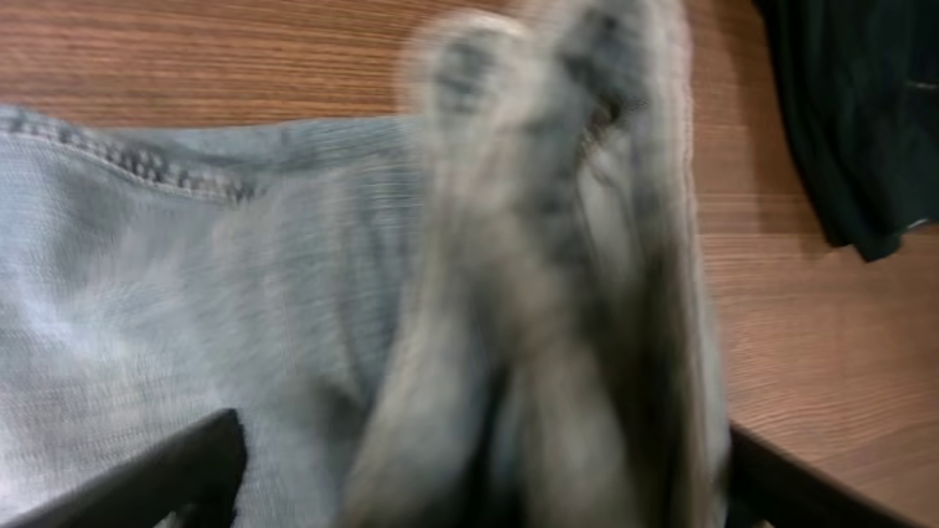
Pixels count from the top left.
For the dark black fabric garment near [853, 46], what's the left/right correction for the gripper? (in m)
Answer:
right by 0.219
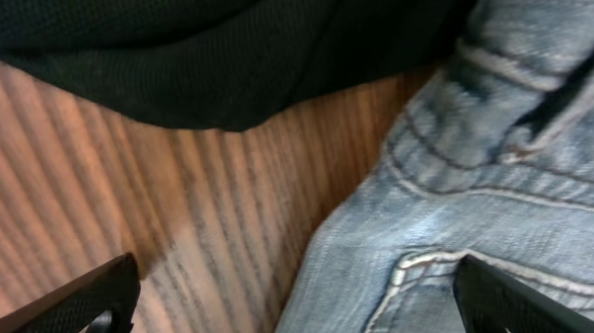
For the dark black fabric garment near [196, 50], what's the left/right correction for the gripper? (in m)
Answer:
left by 0.018
